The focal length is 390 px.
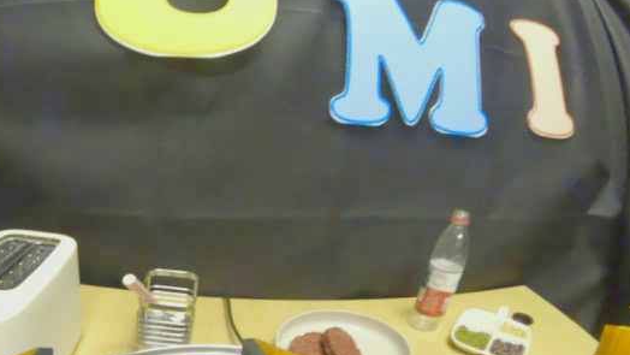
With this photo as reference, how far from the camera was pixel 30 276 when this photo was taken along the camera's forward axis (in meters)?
0.303

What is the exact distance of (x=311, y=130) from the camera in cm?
68.7

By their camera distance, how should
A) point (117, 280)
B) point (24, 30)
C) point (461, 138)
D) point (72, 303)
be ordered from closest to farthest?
point (72, 303)
point (24, 30)
point (117, 280)
point (461, 138)

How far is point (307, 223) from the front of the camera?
71.3cm

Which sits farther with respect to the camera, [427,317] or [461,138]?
[461,138]

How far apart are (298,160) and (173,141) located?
0.223m

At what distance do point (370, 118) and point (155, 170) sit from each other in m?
0.411

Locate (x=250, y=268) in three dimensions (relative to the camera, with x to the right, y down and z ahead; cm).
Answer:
(-11.3, 19.2, 69.5)

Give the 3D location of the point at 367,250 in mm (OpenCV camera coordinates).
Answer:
(113, 161, 768)

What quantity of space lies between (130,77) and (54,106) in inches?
5.55

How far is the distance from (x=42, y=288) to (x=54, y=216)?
12.27 inches

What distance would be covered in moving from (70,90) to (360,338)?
67.1 centimetres

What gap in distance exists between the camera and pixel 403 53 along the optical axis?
72.9cm

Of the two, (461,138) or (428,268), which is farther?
(461,138)

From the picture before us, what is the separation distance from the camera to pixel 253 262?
693 millimetres

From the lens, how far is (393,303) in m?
0.755

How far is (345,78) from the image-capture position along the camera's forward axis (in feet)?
2.279

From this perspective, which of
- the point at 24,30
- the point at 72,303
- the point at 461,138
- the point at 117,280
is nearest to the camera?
the point at 72,303

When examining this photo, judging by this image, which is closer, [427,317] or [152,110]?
[152,110]

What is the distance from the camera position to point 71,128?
20.84 inches

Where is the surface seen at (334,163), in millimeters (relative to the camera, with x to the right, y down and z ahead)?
(38, -29, 712)

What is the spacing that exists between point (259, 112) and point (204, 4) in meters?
0.234

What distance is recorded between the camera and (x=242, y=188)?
66.0 centimetres
